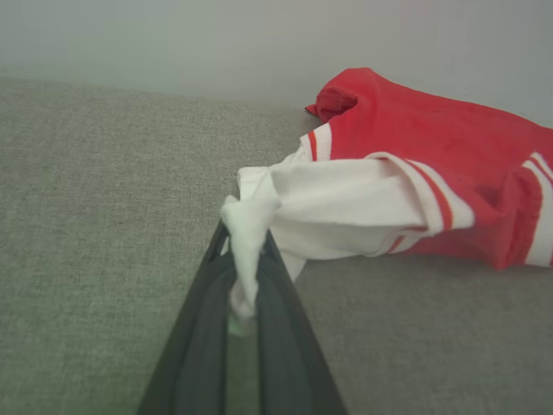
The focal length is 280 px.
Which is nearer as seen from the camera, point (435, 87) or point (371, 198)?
point (371, 198)

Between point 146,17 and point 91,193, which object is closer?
point 91,193

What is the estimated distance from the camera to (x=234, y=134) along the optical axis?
0.726 ft

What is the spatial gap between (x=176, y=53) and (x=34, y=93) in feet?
0.633

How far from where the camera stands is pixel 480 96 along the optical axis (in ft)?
1.451

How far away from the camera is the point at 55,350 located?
10.1cm

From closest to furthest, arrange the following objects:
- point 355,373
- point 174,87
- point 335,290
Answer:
point 355,373 → point 335,290 → point 174,87

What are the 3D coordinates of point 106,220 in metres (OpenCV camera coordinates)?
(-0.091, 0.007, 0.142)

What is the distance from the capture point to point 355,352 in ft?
0.434

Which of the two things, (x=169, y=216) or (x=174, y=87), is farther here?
(x=174, y=87)

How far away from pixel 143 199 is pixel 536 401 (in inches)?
8.93

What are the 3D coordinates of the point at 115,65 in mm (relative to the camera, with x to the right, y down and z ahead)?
(-216, -191, 350)

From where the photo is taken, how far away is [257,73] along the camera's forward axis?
38.0 cm

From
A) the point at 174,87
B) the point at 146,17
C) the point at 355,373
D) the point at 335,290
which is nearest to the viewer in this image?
the point at 355,373

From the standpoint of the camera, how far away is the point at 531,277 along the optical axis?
194 millimetres

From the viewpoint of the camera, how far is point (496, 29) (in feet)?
1.201

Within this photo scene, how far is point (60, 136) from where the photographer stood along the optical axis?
17.5cm

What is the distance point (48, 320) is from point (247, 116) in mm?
200

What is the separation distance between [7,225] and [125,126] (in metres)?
0.102

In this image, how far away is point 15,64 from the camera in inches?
13.06

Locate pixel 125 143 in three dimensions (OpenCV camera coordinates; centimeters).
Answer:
(-10.4, -4.4, 18.4)

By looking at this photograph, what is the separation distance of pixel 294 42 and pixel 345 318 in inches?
13.38

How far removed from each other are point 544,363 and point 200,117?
0.270 m
